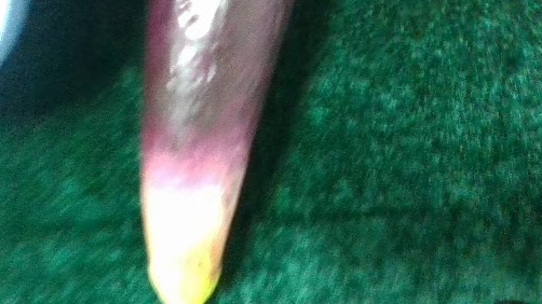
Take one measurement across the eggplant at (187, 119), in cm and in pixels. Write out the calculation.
Real size ≈ 3.9 cm
Edge pixels: (143, 107), (253, 137)
Apparent size = √((253 - 143)² + (137 - 107)²) = 114 px
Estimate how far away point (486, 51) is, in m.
0.253
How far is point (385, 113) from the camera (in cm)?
25.8
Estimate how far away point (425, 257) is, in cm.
27.8
